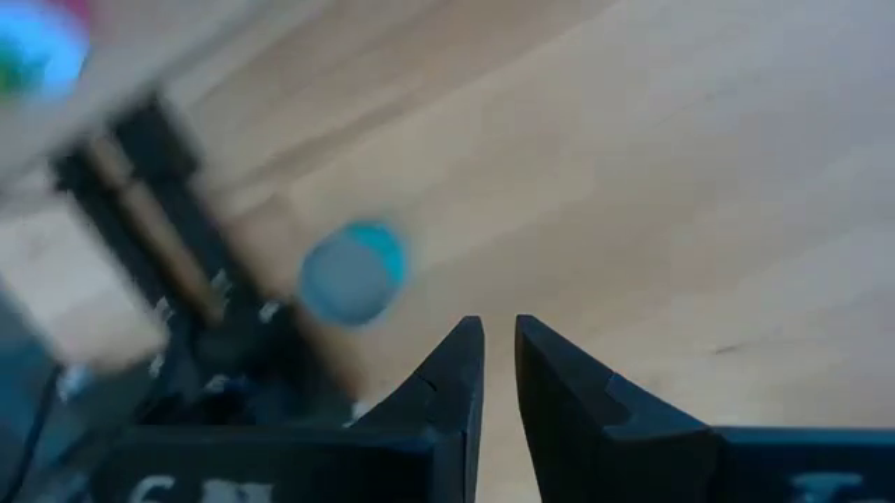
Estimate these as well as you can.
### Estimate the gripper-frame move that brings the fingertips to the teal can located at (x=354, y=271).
74 mm left, then 55 mm down, then 178 mm forward.

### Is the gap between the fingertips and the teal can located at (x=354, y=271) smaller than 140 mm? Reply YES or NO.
NO.

